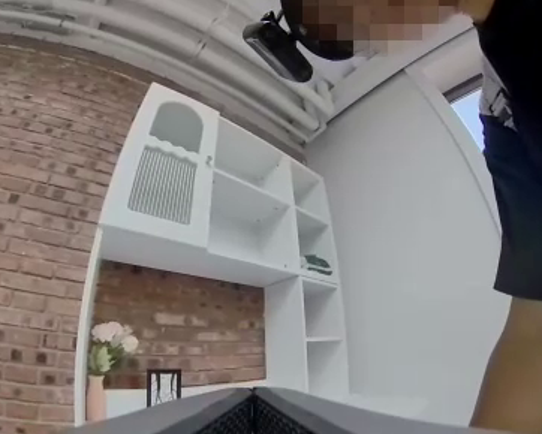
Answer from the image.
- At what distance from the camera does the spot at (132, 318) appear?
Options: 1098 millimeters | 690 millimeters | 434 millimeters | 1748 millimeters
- 690 millimeters
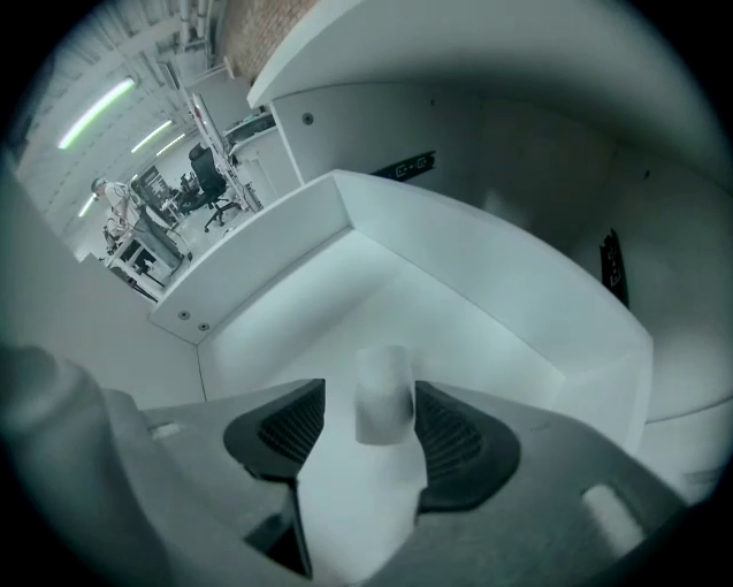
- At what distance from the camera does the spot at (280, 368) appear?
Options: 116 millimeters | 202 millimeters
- 202 millimeters
